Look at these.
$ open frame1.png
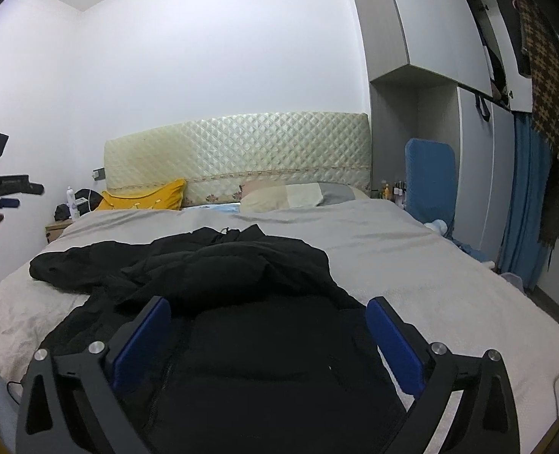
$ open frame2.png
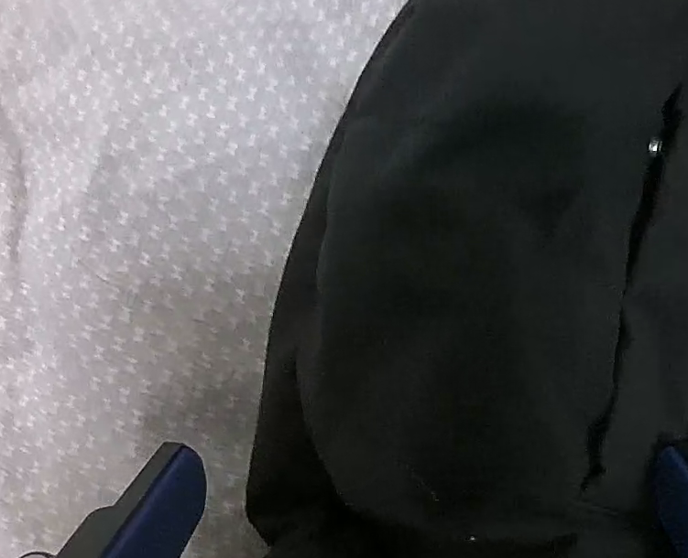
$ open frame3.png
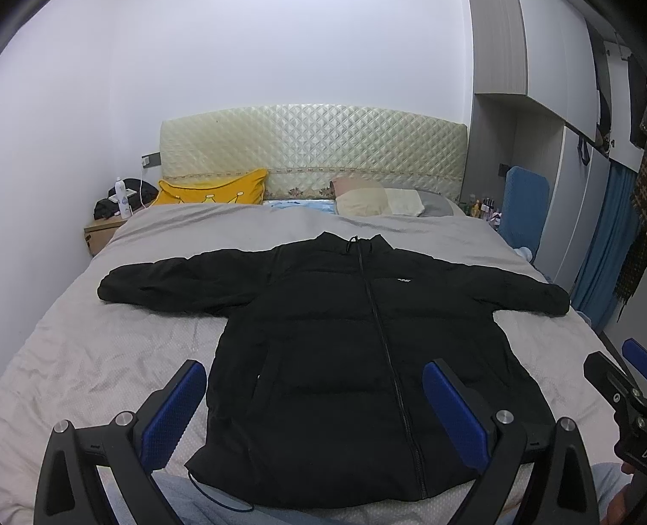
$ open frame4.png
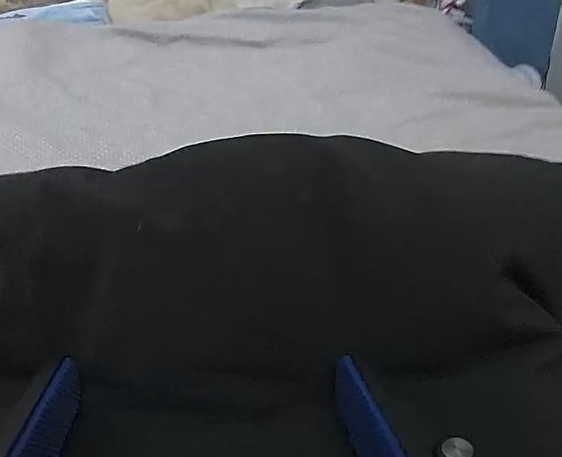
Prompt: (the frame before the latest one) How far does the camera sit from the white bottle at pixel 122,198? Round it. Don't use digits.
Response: one hundred three centimetres

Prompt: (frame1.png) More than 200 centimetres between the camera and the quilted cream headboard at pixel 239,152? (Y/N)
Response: N

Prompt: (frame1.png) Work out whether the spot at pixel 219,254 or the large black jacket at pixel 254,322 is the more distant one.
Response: the spot at pixel 219,254

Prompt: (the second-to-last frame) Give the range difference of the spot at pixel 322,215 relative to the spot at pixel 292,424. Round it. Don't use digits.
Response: seventy-three centimetres

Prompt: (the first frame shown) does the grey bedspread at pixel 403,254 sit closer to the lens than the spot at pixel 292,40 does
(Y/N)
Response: Y

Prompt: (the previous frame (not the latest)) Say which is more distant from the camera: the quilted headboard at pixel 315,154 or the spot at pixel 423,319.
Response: the quilted headboard at pixel 315,154

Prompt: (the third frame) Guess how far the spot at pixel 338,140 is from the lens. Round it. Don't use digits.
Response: one hundred twenty-six centimetres

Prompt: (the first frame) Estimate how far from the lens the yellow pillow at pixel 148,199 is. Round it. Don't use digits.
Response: one hundred fifteen centimetres

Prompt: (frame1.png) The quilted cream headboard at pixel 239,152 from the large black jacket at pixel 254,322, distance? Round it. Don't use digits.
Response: one hundred thirteen centimetres

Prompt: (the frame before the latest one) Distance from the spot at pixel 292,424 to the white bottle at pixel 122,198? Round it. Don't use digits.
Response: one hundred thirty-five centimetres

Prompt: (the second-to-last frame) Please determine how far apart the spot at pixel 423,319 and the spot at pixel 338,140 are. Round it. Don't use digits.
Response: one hundred eight centimetres

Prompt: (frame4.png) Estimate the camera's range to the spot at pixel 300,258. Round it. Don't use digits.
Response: fifteen centimetres

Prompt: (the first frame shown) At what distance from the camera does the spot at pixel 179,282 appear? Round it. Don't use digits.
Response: thirty-four centimetres

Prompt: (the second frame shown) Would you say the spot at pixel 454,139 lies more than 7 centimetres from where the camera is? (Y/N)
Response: Y

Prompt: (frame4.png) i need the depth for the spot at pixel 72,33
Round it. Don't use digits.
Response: fifty-nine centimetres

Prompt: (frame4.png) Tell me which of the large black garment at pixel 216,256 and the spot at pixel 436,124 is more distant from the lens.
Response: the spot at pixel 436,124

